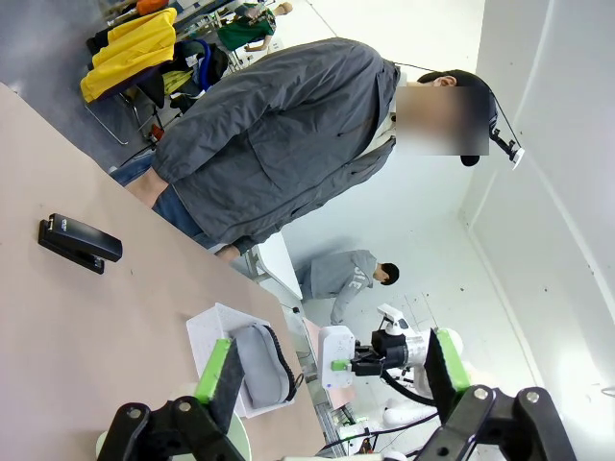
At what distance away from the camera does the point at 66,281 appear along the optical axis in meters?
0.354

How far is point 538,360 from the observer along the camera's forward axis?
262.1cm

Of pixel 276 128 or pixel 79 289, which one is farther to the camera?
pixel 276 128

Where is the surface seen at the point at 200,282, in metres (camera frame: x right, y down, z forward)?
(-0.237, 0.103, 0.738)

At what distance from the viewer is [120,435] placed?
0.073 meters

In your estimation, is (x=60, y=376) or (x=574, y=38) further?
(x=574, y=38)

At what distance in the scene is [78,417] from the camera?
0.280m

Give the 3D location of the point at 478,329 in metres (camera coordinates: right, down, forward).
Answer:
(1.677, 0.926, 3.071)

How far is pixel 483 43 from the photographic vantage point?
1.995 metres

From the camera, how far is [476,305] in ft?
10.432

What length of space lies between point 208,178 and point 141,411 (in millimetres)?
740

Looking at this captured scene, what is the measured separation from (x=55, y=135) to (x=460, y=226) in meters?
3.782

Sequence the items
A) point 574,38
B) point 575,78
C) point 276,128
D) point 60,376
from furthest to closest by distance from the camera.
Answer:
point 575,78, point 574,38, point 276,128, point 60,376

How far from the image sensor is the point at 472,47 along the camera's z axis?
7.025ft

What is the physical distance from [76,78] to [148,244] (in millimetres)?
1881

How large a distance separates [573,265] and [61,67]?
349.7cm

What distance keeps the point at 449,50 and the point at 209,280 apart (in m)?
2.385

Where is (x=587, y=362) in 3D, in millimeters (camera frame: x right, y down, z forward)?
(2082, 943, 1861)

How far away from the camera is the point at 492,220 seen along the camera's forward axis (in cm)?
291.5

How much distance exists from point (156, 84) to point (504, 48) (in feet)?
7.555

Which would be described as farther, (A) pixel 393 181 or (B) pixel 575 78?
(A) pixel 393 181

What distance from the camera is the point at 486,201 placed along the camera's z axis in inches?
114.70

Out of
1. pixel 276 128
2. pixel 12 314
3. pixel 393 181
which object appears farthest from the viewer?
pixel 393 181
